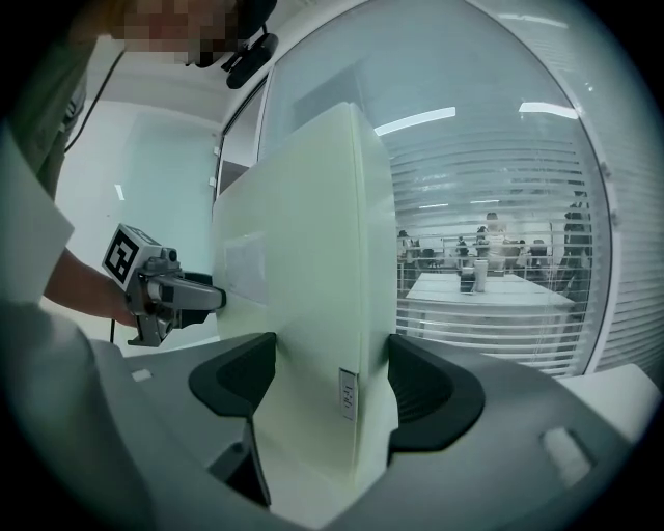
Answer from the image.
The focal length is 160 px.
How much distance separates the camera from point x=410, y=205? 0.734m
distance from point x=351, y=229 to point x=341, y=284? 0.024m
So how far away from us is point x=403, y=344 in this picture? 0.069m
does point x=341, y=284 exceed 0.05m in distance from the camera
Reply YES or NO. YES
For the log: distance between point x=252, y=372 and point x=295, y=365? 0.032m
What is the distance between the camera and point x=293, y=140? 0.081m
